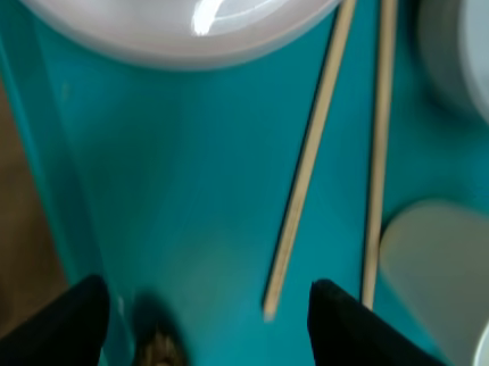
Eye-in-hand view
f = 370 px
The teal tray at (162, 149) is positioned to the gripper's left.
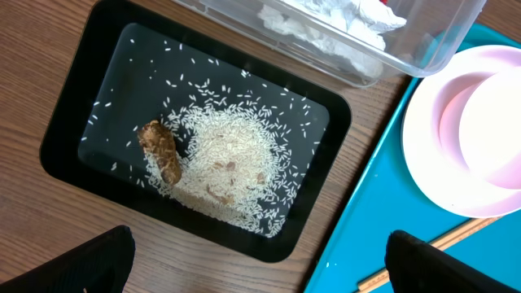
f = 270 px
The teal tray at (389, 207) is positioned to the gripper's right.
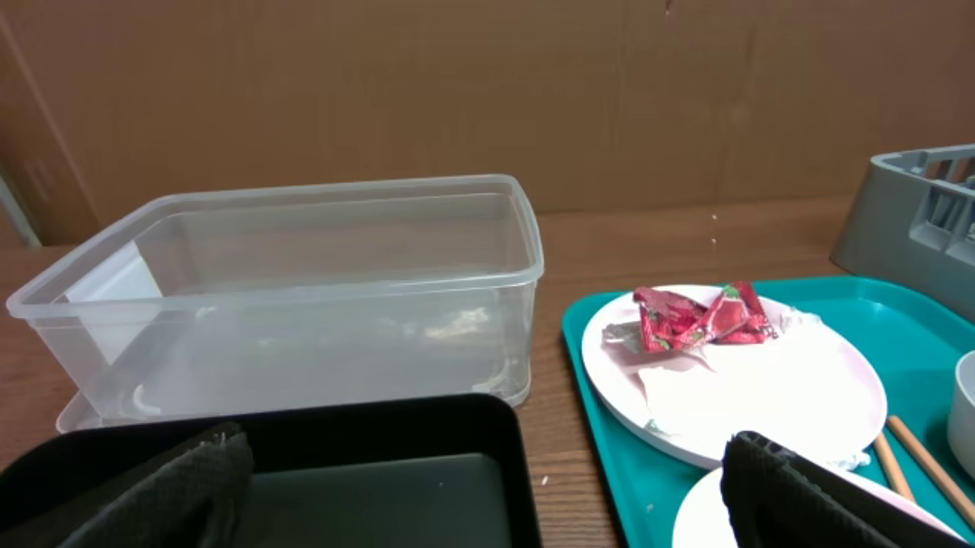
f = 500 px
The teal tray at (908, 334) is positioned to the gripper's right.
